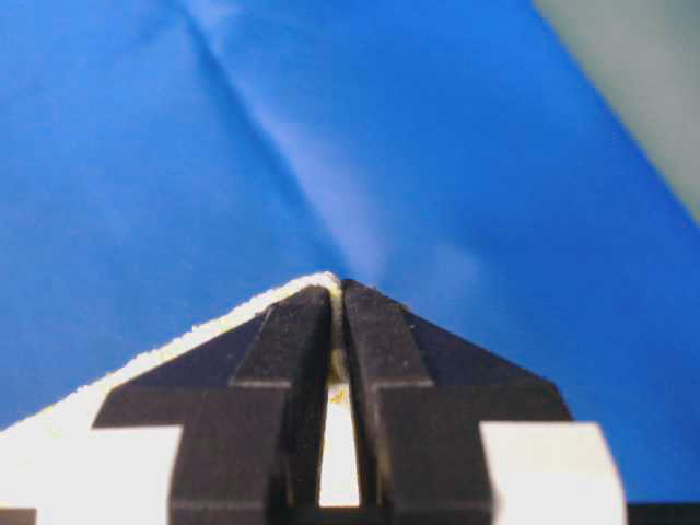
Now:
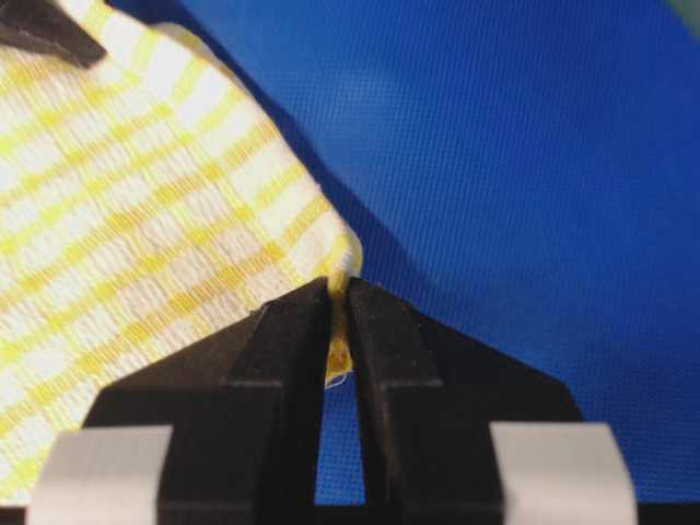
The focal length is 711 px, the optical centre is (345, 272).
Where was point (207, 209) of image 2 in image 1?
hidden
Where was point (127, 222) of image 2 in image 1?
hidden
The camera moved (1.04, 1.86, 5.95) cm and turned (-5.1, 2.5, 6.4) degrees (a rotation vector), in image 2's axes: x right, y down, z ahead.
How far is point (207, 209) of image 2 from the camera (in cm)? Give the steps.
Same point in image 1: hidden, so can't triangulate
Depth by eye ≈ 18.6 cm
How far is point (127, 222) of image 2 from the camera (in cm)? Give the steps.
Same point in image 1: hidden, so can't triangulate
Depth by eye ≈ 18.3 cm
